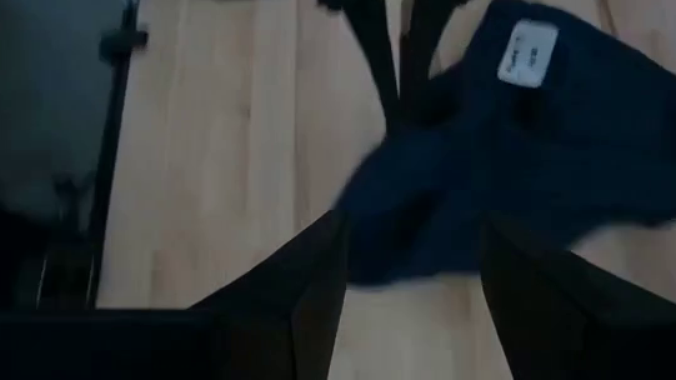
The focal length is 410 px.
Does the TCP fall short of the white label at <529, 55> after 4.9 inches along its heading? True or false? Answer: True
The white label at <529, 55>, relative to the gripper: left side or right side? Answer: right
